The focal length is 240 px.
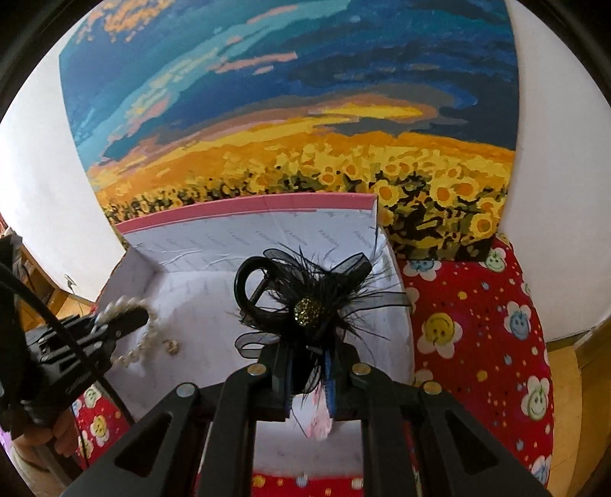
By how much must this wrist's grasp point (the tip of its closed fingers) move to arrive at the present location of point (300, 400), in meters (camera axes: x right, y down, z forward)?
(-0.005, 0.057, 0.014)

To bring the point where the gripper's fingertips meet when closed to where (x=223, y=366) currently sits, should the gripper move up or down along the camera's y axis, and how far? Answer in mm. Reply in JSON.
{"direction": "down", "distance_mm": 45}

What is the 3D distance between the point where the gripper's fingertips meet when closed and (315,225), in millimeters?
77

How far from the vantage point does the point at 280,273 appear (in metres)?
0.13

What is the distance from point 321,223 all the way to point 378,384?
12.1cm

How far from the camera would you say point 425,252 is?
0.20 meters

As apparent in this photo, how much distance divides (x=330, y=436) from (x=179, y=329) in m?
0.17

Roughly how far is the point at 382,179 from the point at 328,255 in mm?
77

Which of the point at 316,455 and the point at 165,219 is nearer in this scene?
the point at 316,455

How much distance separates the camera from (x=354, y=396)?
0.219 ft

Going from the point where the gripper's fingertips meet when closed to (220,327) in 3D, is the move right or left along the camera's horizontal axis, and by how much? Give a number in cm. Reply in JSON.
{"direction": "left", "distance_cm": 7.8}

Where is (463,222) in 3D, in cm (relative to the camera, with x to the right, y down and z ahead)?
(13.8, -3.7, 17.0)

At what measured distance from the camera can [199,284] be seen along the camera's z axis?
0.769 feet

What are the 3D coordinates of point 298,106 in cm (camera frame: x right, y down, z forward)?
(-0.6, -11.1, 13.8)

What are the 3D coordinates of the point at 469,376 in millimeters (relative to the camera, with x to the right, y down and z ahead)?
(119, 82, 127)

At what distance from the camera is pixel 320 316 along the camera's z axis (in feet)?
0.39

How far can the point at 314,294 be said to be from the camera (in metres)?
0.12

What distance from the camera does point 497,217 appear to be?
156 millimetres

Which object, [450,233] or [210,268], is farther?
[210,268]

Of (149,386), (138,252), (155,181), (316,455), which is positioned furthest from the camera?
(138,252)

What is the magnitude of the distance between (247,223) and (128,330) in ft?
0.45

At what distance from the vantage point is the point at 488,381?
0.12 metres

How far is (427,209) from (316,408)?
174 mm

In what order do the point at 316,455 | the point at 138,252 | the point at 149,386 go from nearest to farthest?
the point at 316,455, the point at 149,386, the point at 138,252

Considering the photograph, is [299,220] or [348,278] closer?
[348,278]

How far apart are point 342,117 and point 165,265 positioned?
25.2 cm

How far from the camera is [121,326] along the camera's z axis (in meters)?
0.14
